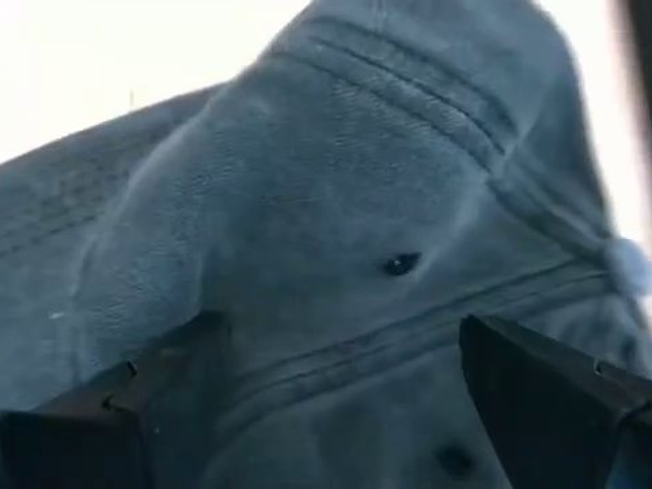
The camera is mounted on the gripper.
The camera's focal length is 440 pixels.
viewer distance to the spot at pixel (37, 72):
0.117 metres
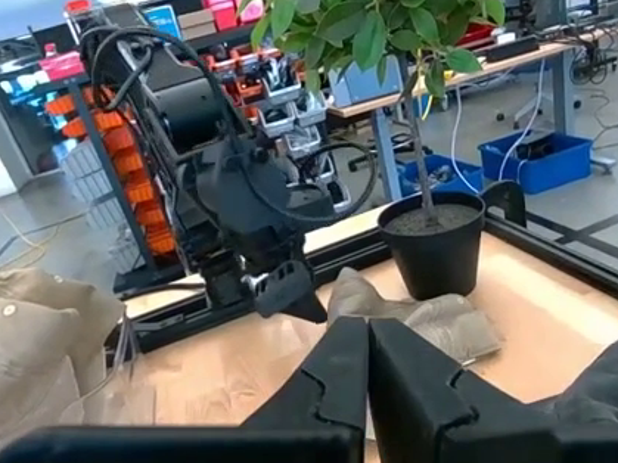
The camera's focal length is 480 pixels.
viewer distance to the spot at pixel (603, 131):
3.189 metres
